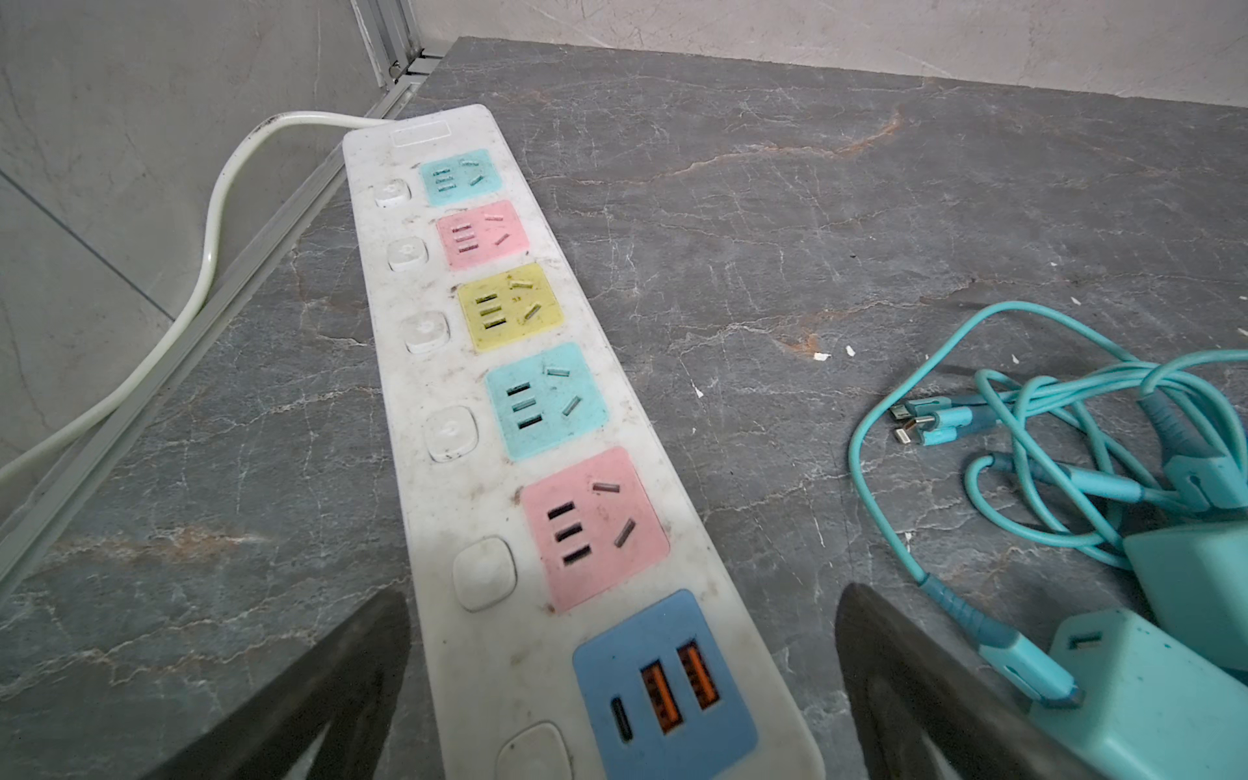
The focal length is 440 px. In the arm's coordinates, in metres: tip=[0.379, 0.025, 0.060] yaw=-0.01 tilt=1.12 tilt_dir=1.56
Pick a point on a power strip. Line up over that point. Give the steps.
Power strip: pixel (600, 659)
Going straight down, the gripper lands at: (621, 639)
Gap right in the image ≈ -0.005 m
Gap up in the image ≈ -0.004 m
Image right, in the arm's axes = (cos(yaw), sin(yaw)) = (cos(-0.01), sin(-0.01)) = (1.000, -0.010)
Image up, in the arm's axes = (-sin(yaw), cos(yaw)) = (0.010, 1.000)
Move = gap right · image right + gap up · image up = -0.005 · (1.000, -0.010) + (-0.004) · (0.010, 1.000) = (-0.005, -0.004) m
New position = tip + move = (0.379, 0.025) + (-0.005, -0.004) = (0.374, 0.021) m
Length of the move = √((-0.005)² + (-0.004)²) = 0.006 m
Lined up before moving (within 0.02 m)? 0.006 < 0.02, so yes
